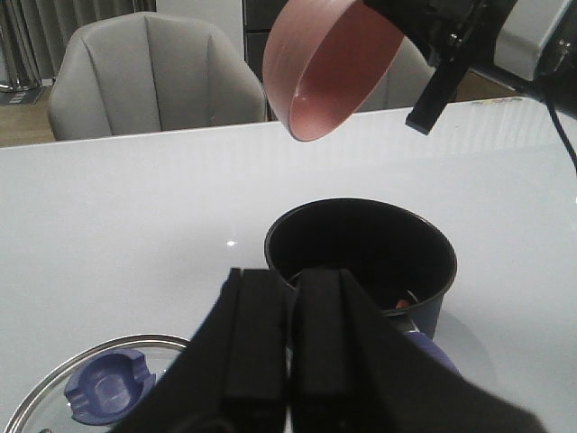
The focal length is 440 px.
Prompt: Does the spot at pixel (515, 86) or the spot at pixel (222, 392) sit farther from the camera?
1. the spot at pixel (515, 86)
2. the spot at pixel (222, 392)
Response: 1

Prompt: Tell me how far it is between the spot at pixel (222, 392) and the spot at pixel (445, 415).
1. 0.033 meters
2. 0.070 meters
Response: 1

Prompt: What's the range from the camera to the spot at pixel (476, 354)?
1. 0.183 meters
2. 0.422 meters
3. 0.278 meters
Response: 2

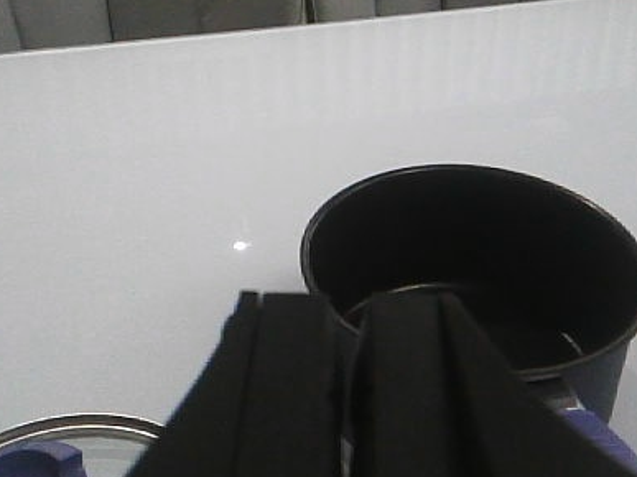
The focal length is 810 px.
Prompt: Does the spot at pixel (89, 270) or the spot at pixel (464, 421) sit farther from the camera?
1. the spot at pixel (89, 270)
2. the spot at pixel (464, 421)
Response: 1

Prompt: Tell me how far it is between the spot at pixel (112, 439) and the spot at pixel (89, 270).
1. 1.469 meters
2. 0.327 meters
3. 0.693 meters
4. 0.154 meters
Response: 4

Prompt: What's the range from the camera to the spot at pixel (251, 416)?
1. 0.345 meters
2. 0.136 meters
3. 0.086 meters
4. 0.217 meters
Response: 3

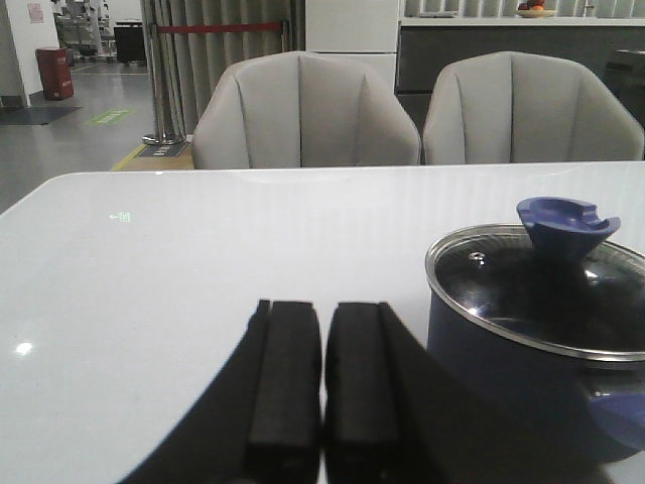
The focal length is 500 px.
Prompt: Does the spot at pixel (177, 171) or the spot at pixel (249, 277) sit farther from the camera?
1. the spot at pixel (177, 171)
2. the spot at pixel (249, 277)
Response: 1

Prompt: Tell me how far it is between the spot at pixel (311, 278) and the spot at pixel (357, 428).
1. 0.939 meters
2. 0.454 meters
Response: 2

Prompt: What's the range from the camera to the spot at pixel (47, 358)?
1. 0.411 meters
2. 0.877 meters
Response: 1

